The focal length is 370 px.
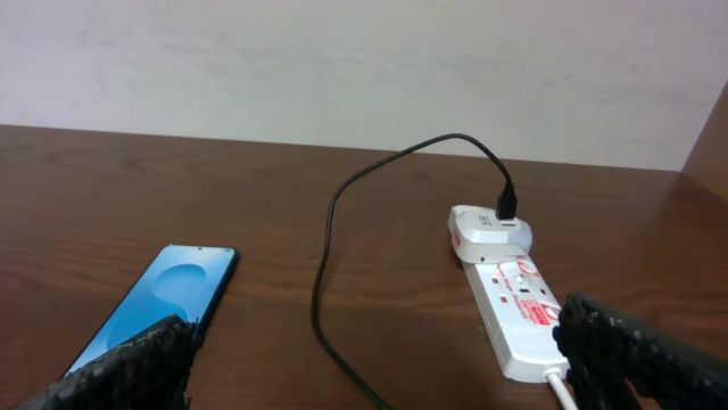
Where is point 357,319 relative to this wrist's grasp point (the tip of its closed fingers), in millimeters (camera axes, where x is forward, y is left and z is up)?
(210, 2, -61)

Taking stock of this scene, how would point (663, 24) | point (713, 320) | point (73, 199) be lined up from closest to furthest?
point (713, 320) → point (73, 199) → point (663, 24)

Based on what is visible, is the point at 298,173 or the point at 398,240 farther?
the point at 298,173

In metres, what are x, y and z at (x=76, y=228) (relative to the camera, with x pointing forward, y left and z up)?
(0.377, 0.292, -0.025)

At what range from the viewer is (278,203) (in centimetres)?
44.4

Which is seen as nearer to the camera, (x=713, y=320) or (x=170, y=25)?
(x=713, y=320)

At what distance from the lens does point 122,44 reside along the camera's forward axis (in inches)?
21.05

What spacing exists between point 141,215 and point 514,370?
15.42 inches

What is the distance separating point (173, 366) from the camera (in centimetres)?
8.7

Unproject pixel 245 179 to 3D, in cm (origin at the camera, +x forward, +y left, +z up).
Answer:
(48.6, 15.2, 3.2)

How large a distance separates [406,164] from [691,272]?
35.5 cm

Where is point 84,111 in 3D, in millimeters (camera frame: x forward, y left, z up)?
(588, 444, 149)

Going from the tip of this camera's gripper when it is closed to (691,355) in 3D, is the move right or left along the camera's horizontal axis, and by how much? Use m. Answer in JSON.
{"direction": "right", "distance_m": 0.059}

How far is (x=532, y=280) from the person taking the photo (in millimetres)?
323

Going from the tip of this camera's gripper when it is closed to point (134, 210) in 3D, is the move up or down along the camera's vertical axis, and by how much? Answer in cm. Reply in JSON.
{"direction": "up", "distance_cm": 2.8}

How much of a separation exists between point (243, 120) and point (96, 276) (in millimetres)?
332

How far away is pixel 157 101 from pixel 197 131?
7.2 centimetres

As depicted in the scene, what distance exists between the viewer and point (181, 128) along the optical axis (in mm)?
597

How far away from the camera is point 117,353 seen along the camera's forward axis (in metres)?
0.073

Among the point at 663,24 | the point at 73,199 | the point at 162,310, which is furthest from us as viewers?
the point at 663,24

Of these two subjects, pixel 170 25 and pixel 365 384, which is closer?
pixel 365 384

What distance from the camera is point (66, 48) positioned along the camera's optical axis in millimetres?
540

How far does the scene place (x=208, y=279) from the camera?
0.323m

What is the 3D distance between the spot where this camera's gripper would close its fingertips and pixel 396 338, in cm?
21.0

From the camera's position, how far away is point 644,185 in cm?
56.4

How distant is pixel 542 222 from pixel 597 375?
1.334 ft

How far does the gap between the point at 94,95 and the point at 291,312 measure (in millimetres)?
519
